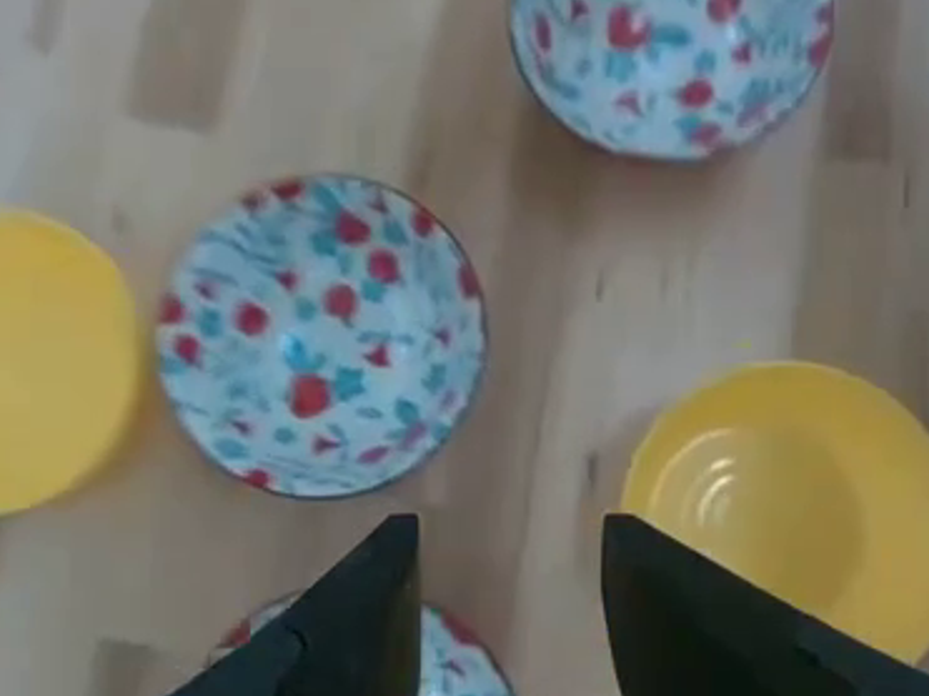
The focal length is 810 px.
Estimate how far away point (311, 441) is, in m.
0.33
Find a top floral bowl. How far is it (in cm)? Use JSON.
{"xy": [321, 314], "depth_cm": 34.1}
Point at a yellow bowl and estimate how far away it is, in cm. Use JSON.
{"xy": [790, 474], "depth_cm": 32.8}
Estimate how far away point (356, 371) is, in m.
0.34
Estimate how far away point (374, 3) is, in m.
0.37
